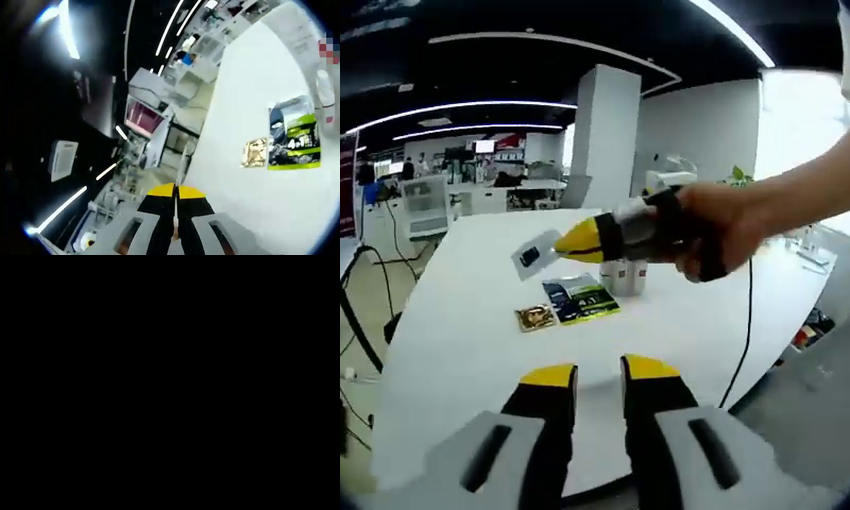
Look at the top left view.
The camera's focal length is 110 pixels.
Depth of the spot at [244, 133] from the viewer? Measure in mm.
That's 258 millimeters.
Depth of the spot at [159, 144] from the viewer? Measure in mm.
That's 547 millimeters.
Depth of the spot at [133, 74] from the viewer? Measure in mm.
That's 3892 millimeters.
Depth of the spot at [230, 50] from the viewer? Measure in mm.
That's 563 millimeters.
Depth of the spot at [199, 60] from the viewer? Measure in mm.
That's 2020 millimeters.
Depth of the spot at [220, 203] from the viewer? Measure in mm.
That's 221 millimeters.
